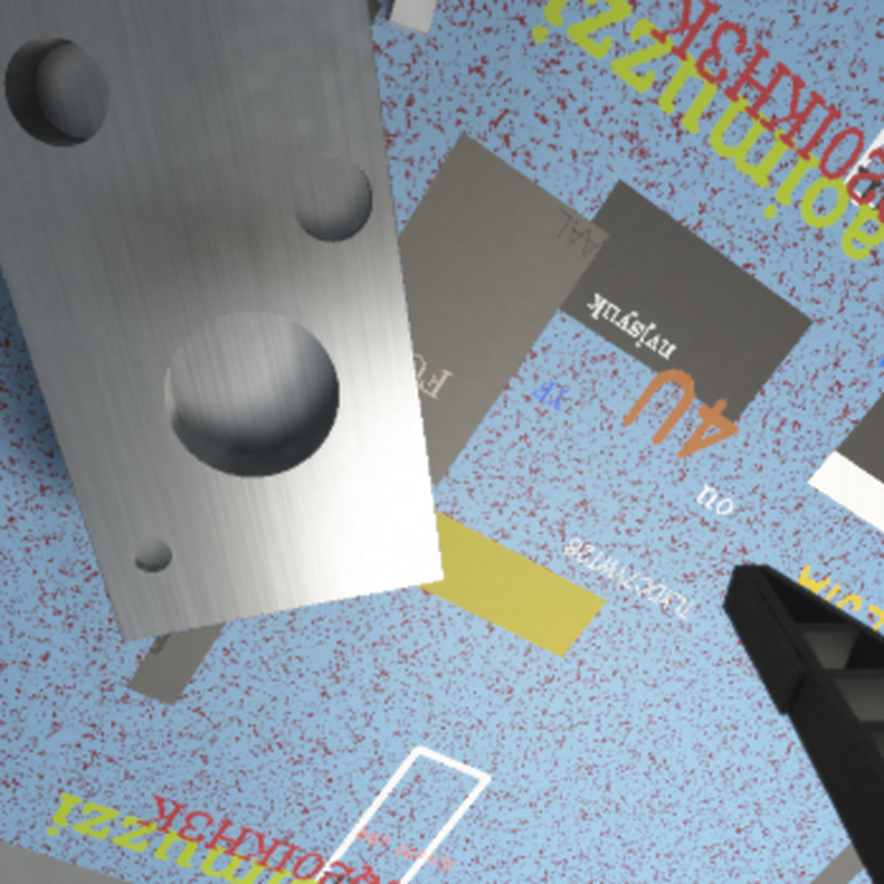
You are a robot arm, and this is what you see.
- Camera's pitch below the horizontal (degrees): 66
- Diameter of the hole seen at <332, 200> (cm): 2.2
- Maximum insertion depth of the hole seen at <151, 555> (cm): 0.5
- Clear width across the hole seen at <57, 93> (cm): 2.5
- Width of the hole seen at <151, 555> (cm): 1.2
